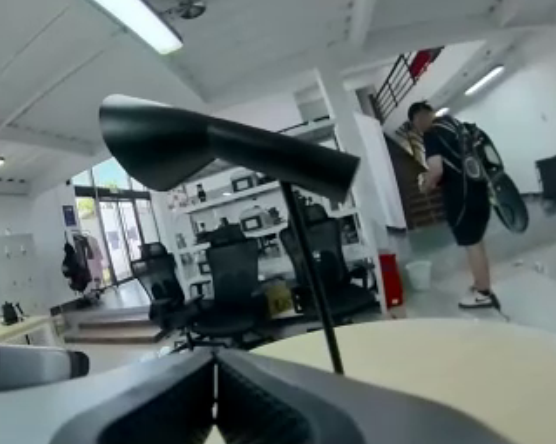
* **pixel (x=330, y=51) camera range:** 2.7 m
* **nearest to cam (pixel (x=243, y=195)|pixel (x=107, y=270)):** Pixel (x=243, y=195)
* **depth of pixel (x=225, y=244):** 2.2 m
* **line length pixel (x=356, y=60) to pixel (x=225, y=244):** 2.4 m
* **pixel (x=291, y=40) distance from viewpoint:** 2.5 m
* **pixel (x=72, y=42) z distance from camera:** 1.4 m
* **pixel (x=356, y=60) camera depth:** 2.7 m
